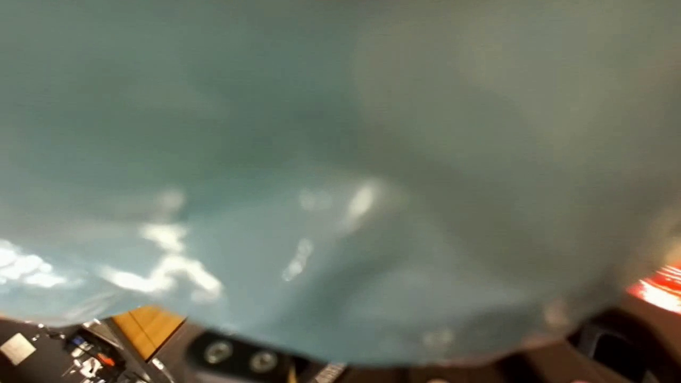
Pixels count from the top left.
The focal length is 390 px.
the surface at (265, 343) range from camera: 3.5 inches
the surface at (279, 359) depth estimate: 3.5 inches
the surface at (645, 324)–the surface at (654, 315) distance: 0.3 inches
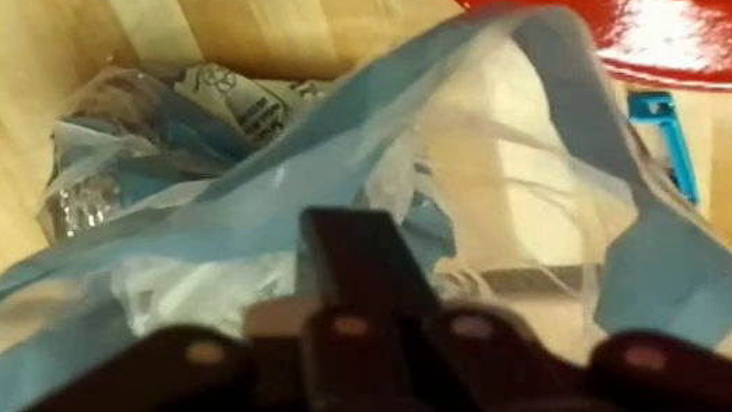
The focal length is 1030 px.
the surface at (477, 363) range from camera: 4.9 inches
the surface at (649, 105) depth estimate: 16.4 inches
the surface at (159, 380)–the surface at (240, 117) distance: 11.6 inches
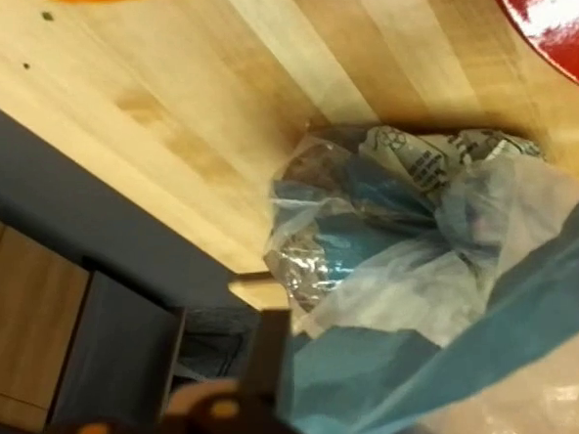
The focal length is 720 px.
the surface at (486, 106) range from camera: 13.8 inches
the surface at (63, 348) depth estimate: 134.8 inches
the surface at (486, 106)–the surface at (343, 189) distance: 3.2 inches
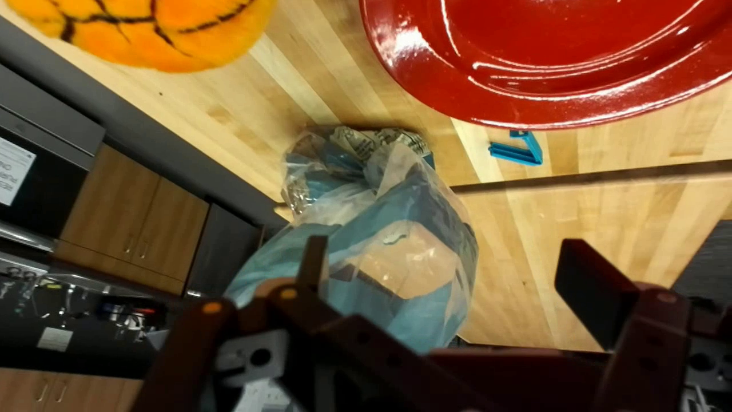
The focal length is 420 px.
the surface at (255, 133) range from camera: 18.4 inches
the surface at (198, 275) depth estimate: 136.7 inches
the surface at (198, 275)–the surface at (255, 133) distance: 131.1 inches
